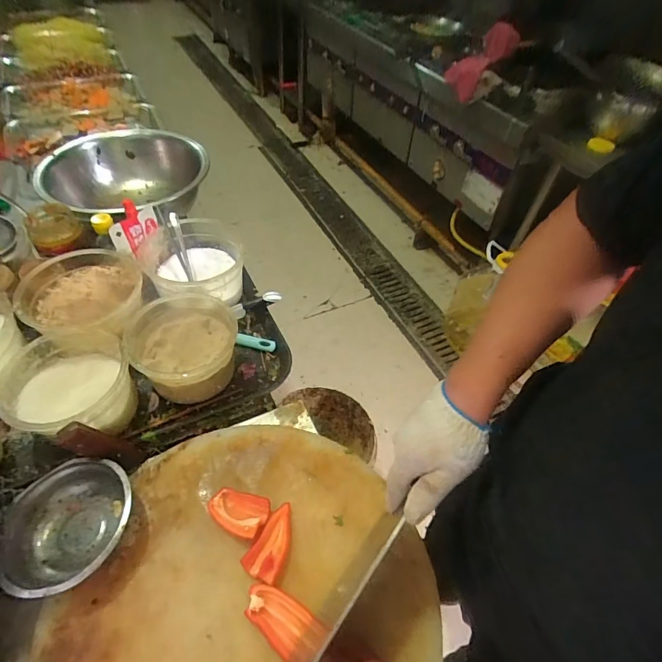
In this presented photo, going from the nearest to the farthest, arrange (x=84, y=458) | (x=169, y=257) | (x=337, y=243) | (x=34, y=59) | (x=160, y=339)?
(x=84, y=458) → (x=160, y=339) → (x=169, y=257) → (x=34, y=59) → (x=337, y=243)

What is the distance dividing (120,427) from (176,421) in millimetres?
72

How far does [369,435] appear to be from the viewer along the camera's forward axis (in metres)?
1.161

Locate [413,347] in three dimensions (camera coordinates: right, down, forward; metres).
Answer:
(0.353, 0.068, 1.781)

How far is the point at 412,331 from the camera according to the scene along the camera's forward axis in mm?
1848

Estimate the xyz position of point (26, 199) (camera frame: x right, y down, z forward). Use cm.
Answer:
(-73.1, -31.6, 100.1)

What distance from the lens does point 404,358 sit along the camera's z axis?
1708 mm

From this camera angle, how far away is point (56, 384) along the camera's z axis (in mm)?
568

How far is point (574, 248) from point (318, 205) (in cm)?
222.0

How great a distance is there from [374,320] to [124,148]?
3.956 feet

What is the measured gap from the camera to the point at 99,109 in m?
1.274

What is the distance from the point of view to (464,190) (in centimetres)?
175.9

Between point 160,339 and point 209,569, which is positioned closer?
point 209,569

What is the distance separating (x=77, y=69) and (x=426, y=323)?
63.84 inches

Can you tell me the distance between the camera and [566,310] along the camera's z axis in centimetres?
40.8

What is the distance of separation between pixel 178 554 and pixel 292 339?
1.248 metres

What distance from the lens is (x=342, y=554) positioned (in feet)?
1.631

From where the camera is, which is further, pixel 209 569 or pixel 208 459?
pixel 208 459

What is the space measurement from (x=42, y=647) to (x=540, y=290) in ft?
2.030

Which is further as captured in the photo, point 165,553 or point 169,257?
point 169,257

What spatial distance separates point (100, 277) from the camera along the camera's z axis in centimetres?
67.4

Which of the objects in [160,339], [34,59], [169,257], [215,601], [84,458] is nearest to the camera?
[215,601]

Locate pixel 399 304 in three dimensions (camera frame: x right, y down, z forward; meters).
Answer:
(0.325, -0.127, 1.974)
